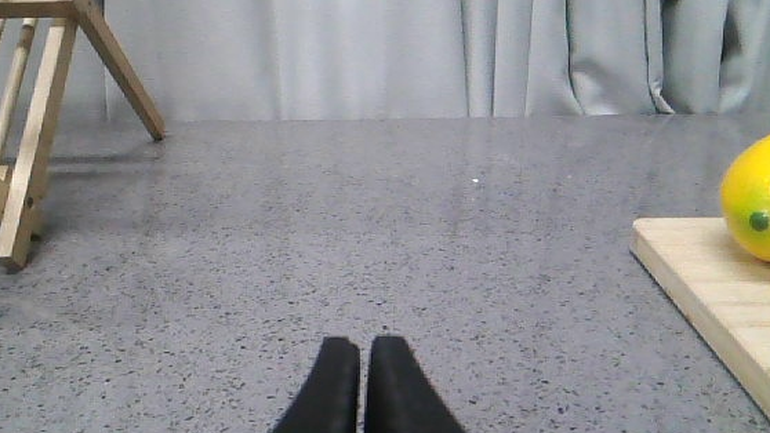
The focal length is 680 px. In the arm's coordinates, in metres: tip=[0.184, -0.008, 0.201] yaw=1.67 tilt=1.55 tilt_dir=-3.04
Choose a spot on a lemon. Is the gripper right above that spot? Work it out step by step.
Lemon: pixel (769, 197)
Spot straight below the gripper: below the picture
Error right in the picture ≈ 0.179 m
Error up in the picture ≈ 0.183 m
Picture right, in the arm's axes = (cos(yaw), sin(yaw)) = (cos(1.67), sin(1.67)) = (-0.099, 0.995)
Picture up, in the arm's axes = (-sin(yaw), cos(yaw)) = (-0.995, -0.099)
Move = error right × picture right + error up × picture up = 0.179 × (-0.099, 0.995) + 0.183 × (-0.995, -0.099) = (-0.200, 0.160) m
New position = tip + move = (0.184, -0.008) + (-0.200, 0.160) = (-0.016, 0.152) m
Length of the move = √((-0.200)² + 0.160²) = 0.256 m
Lined up (within 0.02 m)? 0.256 ≥ 0.02, so no
